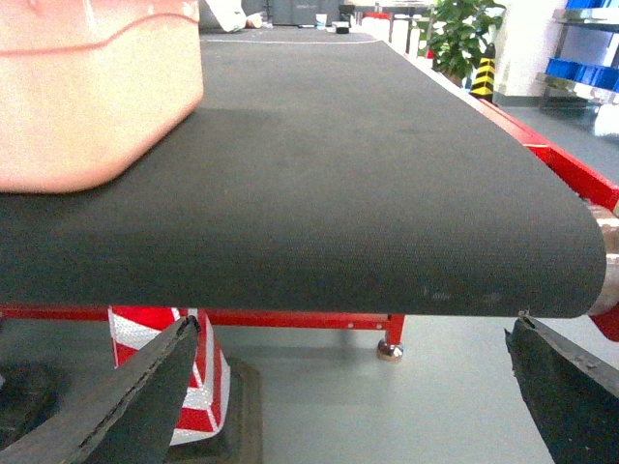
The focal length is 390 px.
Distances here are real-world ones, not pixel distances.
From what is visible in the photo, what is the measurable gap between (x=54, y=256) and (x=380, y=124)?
34.4 cm

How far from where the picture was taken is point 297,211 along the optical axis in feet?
0.898

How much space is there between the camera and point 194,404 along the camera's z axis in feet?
2.718

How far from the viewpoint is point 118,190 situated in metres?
0.286

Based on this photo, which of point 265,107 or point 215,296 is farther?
point 265,107

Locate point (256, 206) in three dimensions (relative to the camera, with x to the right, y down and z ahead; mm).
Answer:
(-42, -25, 277)

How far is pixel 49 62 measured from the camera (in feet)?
0.742

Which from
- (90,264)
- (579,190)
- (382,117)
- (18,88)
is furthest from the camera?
(382,117)

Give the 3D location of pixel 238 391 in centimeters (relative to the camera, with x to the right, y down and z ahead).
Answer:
(-20.8, 40.9, 105.0)

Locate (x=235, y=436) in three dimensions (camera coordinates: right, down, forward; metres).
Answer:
(-0.193, 0.476, 0.935)

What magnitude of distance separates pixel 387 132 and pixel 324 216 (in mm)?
188

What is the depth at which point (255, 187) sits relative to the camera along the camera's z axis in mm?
294

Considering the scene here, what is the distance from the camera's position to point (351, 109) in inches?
20.03

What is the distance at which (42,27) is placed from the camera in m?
0.215

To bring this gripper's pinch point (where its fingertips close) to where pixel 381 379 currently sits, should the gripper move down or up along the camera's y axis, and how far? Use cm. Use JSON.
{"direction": "down", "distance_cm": 38.5}

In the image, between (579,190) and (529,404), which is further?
(579,190)

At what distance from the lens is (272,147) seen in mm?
368

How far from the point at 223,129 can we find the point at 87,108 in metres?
0.176

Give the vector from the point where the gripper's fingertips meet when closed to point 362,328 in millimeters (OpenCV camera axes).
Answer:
(131, 238, 1052)

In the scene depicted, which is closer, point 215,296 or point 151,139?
point 215,296

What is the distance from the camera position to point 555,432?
0.276ft

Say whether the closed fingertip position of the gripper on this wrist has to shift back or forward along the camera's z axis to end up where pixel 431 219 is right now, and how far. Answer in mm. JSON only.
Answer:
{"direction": "forward", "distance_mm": 171}

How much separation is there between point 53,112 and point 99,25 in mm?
62

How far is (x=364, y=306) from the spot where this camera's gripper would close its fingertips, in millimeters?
191

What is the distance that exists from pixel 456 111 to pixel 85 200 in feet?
1.441

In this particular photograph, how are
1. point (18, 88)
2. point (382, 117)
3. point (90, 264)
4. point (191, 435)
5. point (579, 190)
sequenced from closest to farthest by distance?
point (18, 88) < point (90, 264) < point (579, 190) < point (382, 117) < point (191, 435)
